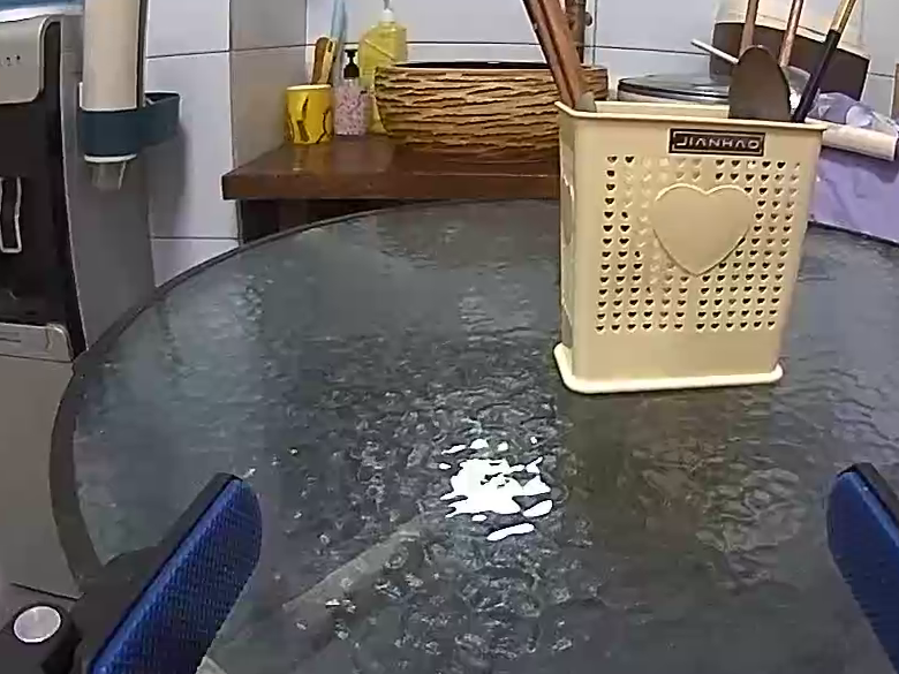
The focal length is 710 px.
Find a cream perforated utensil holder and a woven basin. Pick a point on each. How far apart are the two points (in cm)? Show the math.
Cream perforated utensil holder: pixel (685, 205), depth ≈ 36.4 cm
Woven basin: pixel (435, 106), depth ≈ 101.0 cm
Offset across the image ≈ 31.4 cm
Depth offset = 101.0 - 36.4 = 64.6 cm
Distance = sqrt(offset across the image^2 + depth offset^2) = sqrt(31.4^2 + 64.6^2) = 71.8 cm
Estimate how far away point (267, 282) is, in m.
0.551
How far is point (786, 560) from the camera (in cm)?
26.3
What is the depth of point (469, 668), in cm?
20.9
